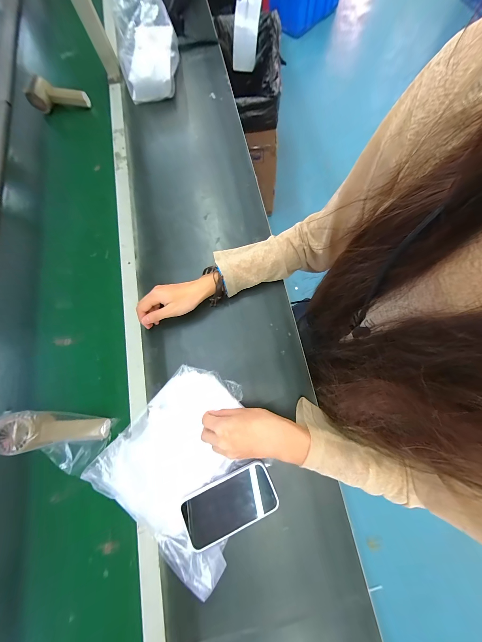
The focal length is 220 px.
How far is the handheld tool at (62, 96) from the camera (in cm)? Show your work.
Opposite edges: (26, 87), (89, 108)
Actual span across the line of sight ≈ 16.9 cm
Span in pixels = √((89 − 26)² + (108 − 87)²) = 66 px
Depth = focal length × actual span / span in pixels = 220 × 16.9 / 66 = 56.3 cm
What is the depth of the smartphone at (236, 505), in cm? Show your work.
Opposite edges: (186, 528), (272, 482)
Actual span across the line of sight ≈ 15.7 cm
Span in pixels = √((272 − 186)² + (528 − 482)²) = 98 px
Depth = focal length × actual span / span in pixels = 220 × 15.7 / 98 = 35.2 cm
